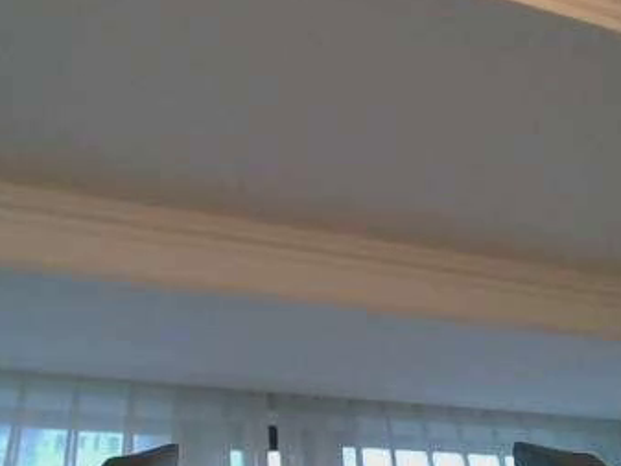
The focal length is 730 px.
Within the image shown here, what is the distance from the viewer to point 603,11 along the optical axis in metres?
1.663

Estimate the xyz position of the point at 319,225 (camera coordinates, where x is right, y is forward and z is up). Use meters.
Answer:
(0.029, 2.218, 0.021)

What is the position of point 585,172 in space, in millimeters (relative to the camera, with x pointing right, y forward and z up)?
(778, 2070, 171)

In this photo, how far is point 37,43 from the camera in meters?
1.615

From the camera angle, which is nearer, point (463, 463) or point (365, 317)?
point (365, 317)

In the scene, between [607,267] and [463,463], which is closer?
[607,267]

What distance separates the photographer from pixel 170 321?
2.187 m

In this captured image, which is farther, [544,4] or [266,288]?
[266,288]

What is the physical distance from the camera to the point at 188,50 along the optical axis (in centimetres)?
165.4

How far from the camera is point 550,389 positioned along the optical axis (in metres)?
2.786

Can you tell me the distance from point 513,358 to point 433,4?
1.389 meters

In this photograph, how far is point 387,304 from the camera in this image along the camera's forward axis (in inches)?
86.88

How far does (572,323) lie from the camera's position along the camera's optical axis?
240.4cm

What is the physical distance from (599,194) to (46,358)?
5.941 ft

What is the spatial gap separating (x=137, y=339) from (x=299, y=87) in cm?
100.9

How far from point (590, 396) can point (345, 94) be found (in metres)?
1.812

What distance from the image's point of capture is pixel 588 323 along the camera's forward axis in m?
2.429

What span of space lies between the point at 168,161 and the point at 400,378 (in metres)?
1.226

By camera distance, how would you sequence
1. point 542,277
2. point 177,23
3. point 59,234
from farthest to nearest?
point 542,277 → point 59,234 → point 177,23

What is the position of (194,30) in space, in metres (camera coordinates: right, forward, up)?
(-0.251, 1.608, 0.437)

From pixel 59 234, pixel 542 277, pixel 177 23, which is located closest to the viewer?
pixel 177 23

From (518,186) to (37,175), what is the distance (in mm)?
1341

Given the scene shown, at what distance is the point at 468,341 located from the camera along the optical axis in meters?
2.387
